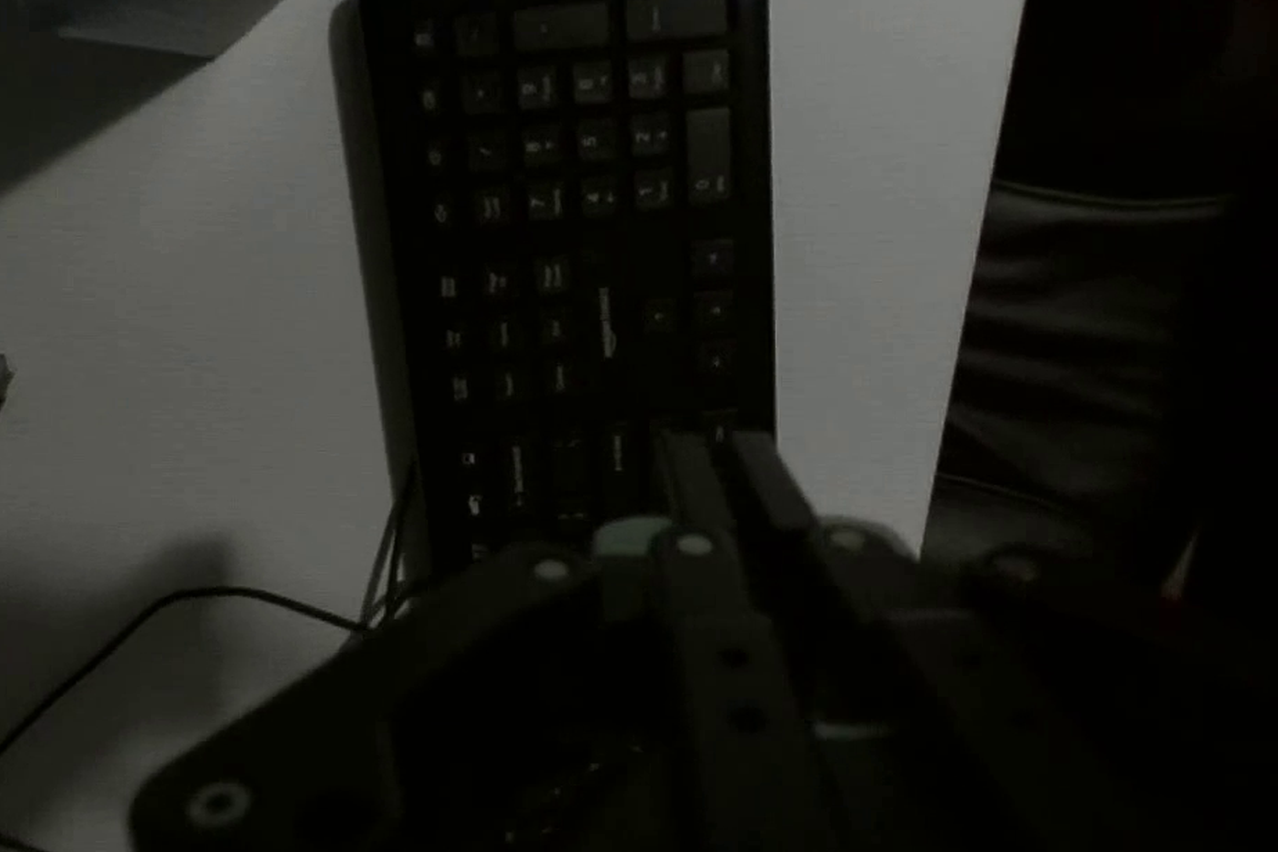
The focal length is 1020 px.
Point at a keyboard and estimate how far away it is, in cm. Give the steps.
Pixel: (568, 74)
Opposite edges: (397, 279), (770, 231)
Size in pixels = √((770 - 397)² + (279 - 231)²) = 376 px
Real size ≈ 13.6 cm
Distance from the camera = focal length × real size / size in pixels = 1020 × 13.6 / 376 = 36.9 cm
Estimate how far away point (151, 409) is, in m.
0.404
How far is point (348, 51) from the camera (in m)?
0.362
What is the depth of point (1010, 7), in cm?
35.7
